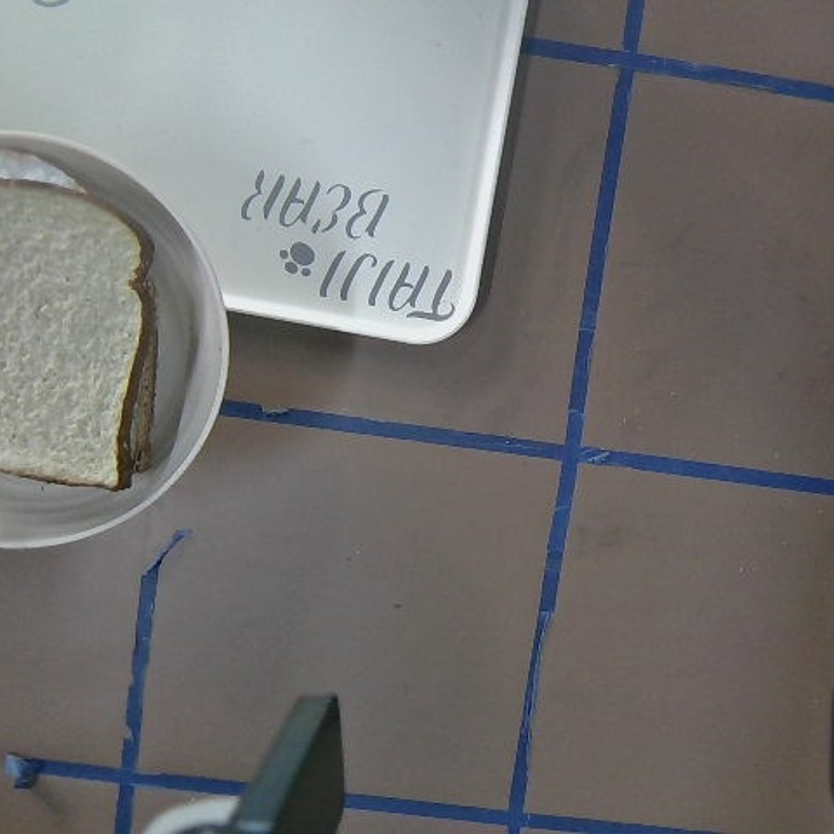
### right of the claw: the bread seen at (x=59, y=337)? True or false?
False

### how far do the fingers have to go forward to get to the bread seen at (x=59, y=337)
19.5 cm

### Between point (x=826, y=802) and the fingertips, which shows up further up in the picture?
The fingertips

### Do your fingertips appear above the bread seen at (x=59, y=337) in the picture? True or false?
False

